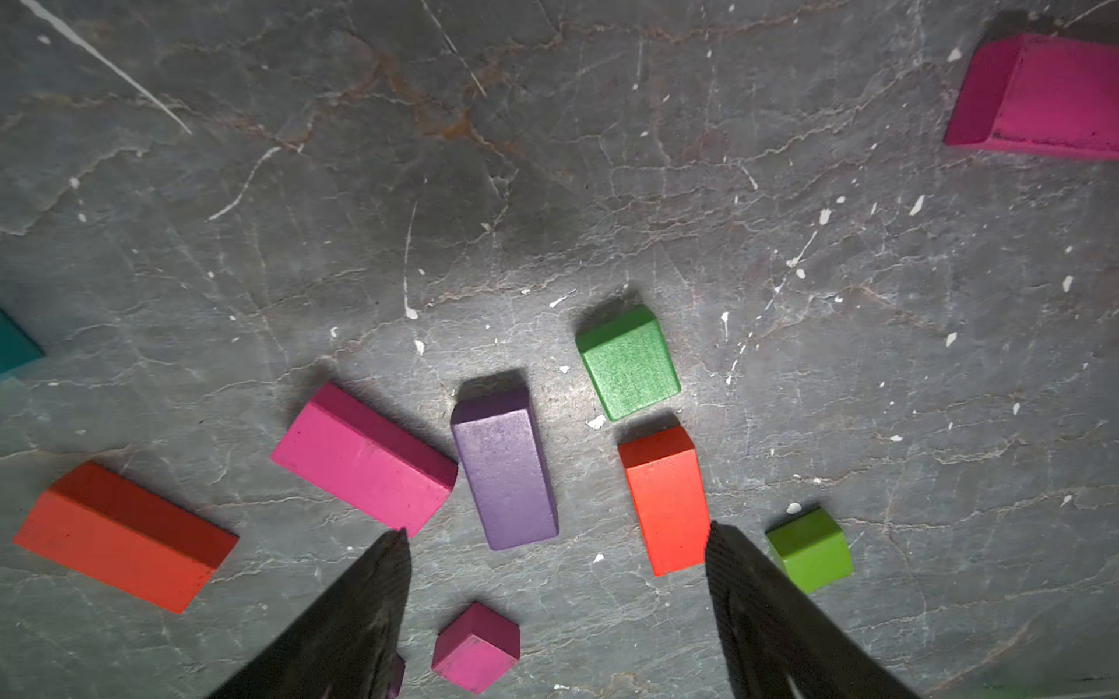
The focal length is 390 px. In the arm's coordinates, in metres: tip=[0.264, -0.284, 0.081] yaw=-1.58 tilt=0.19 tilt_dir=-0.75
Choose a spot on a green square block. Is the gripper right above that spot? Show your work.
Green square block: pixel (623, 350)
Going straight down, the gripper lands at: (539, 428)
Offset right in the picture ≈ 0.030 m
Offset up in the picture ≈ 0.029 m
Picture right, in the arm's axes = (cos(yaw), sin(yaw)) = (cos(-1.58), sin(-1.58)) = (-0.009, -1.000)
Picture up, in the arm's axes = (-sin(yaw), cos(yaw)) = (1.000, -0.009)
Move = offset right * picture right + offset up * picture up = 0.030 * (-0.009, -1.000) + 0.029 * (1.000, -0.009) = (0.029, -0.030) m
Target = tip + move = (0.264, -0.284) + (0.029, -0.030) = (0.293, -0.314) m
Distance to move = sqrt(0.029^2 + (-0.030)^2) = 0.042 m
Lined up (within 0.02 m)? 0.042 >= 0.02, so no
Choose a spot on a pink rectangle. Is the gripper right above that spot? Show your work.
Pink rectangle: pixel (344, 447)
Going straight down, the gripper lands at: (539, 428)
Offset right in the picture ≈ -0.069 m
Offset up in the picture ≈ -0.001 m
Picture right, in the arm's axes = (cos(yaw), sin(yaw)) = (cos(-1.58), sin(-1.58)) = (-0.009, -1.000)
Picture up, in the arm's axes = (-sin(yaw), cos(yaw)) = (1.000, -0.009)
Move = offset right * picture right + offset up * picture up = -0.069 * (-0.009, -1.000) + (-0.001) * (1.000, -0.009) = (0.000, 0.069) m
Target = tip + move = (0.264, -0.284) + (0.000, 0.069) = (0.264, -0.215) m
Distance to move = sqrt(0.000^2 + 0.069^2) = 0.069 m
Lined up (within 0.02 m)? 0.069 >= 0.02, so no
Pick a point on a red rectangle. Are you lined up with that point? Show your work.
Red rectangle: pixel (99, 525)
Going straight down, the gripper lands at: (539, 428)
Offset right in the picture ≈ -0.158 m
Offset up in the picture ≈ -0.026 m
Picture right, in the arm's axes = (cos(yaw), sin(yaw)) = (cos(-1.58), sin(-1.58)) = (-0.009, -1.000)
Picture up, in the arm's axes = (-sin(yaw), cos(yaw)) = (1.000, -0.009)
Move = offset right * picture right + offset up * picture up = -0.158 * (-0.009, -1.000) + (-0.026) * (1.000, -0.009) = (-0.025, 0.158) m
Target = tip + move = (0.264, -0.284) + (-0.025, 0.158) = (0.239, -0.126) m
Distance to move = sqrt((-0.025)^2 + 0.158^2) = 0.160 m
Lined up (within 0.02 m)? 0.160 >= 0.02, so no
